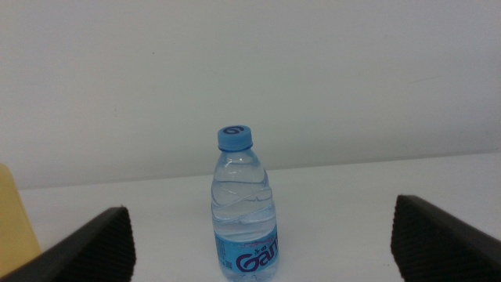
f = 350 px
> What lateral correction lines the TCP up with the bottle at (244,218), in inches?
0.4 to the left
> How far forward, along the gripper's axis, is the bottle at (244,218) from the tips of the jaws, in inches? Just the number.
7.1
